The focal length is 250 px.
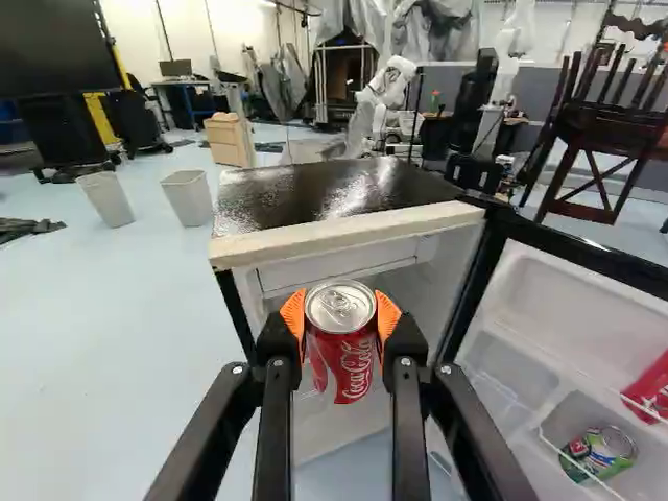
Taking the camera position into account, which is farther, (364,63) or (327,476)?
(364,63)

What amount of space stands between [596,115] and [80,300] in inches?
124.61

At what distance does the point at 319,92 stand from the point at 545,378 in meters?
5.88

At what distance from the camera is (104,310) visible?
4.283 feet

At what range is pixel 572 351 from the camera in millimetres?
375

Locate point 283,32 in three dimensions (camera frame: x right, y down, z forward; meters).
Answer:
(-1.693, -6.404, 6.834)

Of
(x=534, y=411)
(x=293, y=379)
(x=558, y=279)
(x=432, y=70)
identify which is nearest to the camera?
(x=293, y=379)

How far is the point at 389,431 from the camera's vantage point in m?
0.86

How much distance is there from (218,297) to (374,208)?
1.25m

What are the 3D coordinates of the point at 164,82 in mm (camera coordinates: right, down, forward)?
(-3649, -3640, 4948)

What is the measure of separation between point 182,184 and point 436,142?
257.0 centimetres

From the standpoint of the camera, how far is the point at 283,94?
6957mm

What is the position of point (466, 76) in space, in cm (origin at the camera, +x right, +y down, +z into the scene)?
(105.1, -159.6, 211.6)

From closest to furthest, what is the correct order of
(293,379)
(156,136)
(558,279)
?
(293,379) < (558,279) < (156,136)

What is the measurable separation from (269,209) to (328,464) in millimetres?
822

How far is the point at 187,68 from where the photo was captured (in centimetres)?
489.4

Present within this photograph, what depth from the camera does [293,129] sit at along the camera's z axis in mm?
5697

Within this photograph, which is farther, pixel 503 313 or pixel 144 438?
pixel 144 438

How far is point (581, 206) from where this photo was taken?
154.1cm

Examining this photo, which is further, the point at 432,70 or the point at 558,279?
the point at 432,70

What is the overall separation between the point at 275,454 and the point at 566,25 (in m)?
8.55

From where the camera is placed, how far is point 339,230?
14.40 inches

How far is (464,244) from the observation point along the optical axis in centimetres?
46.8
